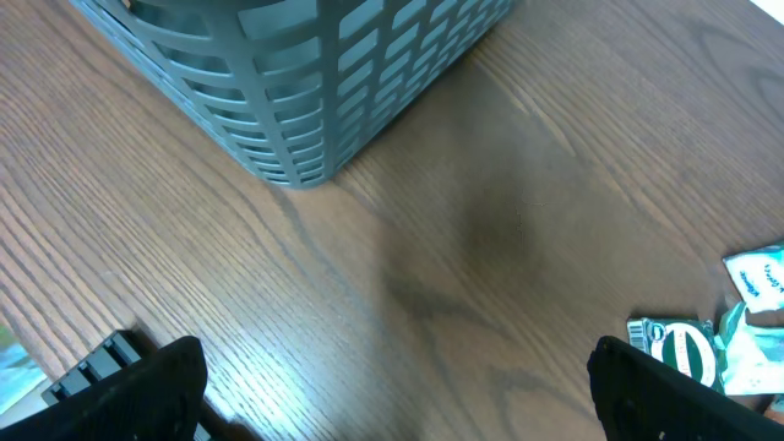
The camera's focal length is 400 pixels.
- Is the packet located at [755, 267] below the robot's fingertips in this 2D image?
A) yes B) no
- B
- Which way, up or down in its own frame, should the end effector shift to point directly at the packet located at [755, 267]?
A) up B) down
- B
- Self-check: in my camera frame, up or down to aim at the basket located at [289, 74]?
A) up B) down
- A
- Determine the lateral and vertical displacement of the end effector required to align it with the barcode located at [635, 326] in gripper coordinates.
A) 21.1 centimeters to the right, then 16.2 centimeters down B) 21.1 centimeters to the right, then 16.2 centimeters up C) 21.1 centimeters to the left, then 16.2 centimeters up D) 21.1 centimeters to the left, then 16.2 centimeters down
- A
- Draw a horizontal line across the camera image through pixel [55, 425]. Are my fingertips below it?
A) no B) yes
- A
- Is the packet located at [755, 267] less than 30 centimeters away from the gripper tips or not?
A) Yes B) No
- B
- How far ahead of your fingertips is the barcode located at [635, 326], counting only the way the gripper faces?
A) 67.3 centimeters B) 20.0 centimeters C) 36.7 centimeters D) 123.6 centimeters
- B
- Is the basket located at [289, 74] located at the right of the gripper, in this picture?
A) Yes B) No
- B
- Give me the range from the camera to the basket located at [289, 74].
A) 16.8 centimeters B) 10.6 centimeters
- A
